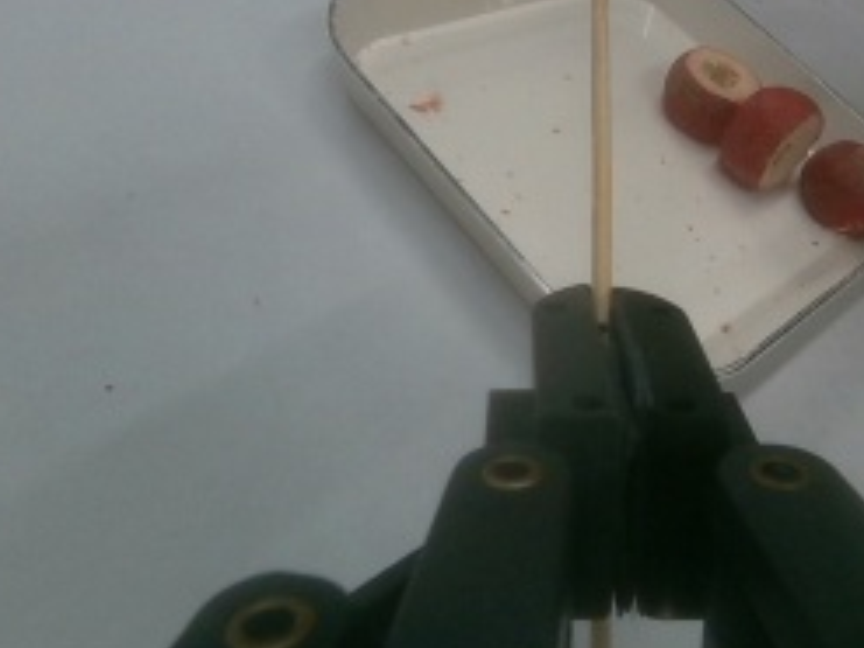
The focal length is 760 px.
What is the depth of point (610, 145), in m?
0.23
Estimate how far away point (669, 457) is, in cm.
7.7
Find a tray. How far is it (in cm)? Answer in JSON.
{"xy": [459, 33], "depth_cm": 24.1}
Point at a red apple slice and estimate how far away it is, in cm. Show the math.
Pixel: (771, 134)
Edge pixels: (738, 184), (798, 93)
Span in pixels = sqrt((798 - 738)^2 + (184 - 93)^2) = 109 px
Real span ≈ 3.1 cm
Distance = focal length * real span / span in pixels = 760 * 3.1 / 109 = 21.6 cm
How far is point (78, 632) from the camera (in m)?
0.12
